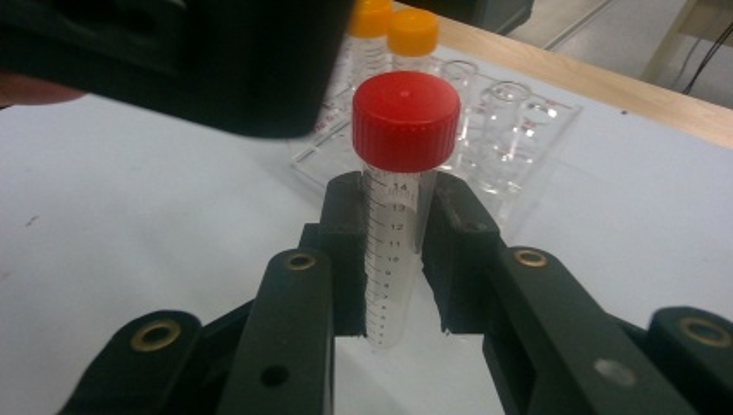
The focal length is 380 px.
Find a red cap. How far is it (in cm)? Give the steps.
Location: (405, 101)
Endpoints: (353, 121), (457, 121)
Span in pixels = 457 - 353 = 104 px
True span ≈ 1.7 cm
Distance = focal length * true span / span in pixels = 380 * 1.7 / 104 = 6.2 cm
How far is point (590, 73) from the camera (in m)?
0.387
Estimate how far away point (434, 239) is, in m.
0.086
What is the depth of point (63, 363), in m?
0.182
